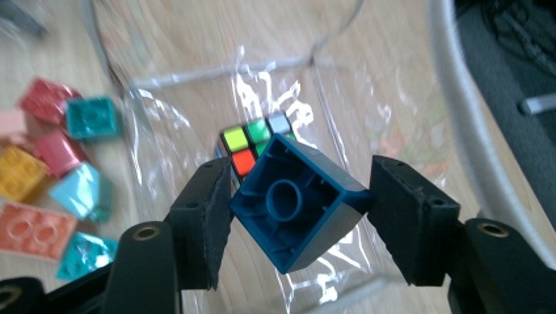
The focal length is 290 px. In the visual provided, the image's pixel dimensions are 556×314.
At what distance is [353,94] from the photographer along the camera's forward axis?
318 mm

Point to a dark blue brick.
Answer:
(298, 199)

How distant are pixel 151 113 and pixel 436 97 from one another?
0.323 metres

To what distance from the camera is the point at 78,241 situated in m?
0.200

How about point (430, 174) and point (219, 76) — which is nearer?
point (219, 76)

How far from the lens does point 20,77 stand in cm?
24.1

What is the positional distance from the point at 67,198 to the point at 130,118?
0.280 feet

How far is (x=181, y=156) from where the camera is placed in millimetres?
254

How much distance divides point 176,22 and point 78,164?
17.2 centimetres

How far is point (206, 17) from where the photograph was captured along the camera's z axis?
0.988ft

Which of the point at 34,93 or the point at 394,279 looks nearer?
the point at 34,93

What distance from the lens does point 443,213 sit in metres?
0.066

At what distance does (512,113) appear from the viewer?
1312 millimetres

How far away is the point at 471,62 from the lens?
1.345m

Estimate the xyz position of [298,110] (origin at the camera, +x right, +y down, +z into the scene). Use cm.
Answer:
(2.1, -4.8, 29.5)

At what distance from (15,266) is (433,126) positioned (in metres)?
0.411

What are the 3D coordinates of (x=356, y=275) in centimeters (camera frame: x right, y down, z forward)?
(7.2, 10.9, 26.2)

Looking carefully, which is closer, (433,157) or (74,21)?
(74,21)
